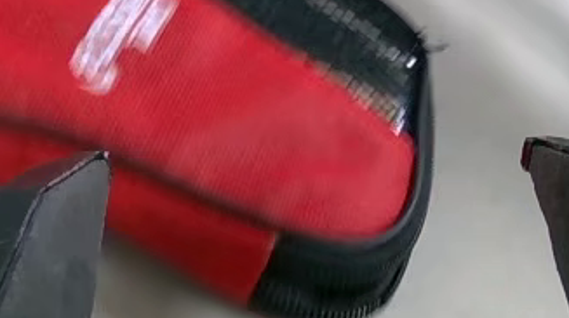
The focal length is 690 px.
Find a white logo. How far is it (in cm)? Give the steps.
Location: (140, 6)
Opposite edges: (96, 19), (146, 51)
Apparent span = √((146 - 96)² + (51 - 19)²) = 59 px
Actual span ≈ 1.4 cm
Depth = focal length × actual span / apparent span = 690 × 1.4 / 59 = 16.4 cm
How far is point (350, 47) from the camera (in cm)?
20.3
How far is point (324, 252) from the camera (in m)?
0.138
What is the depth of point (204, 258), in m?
0.135
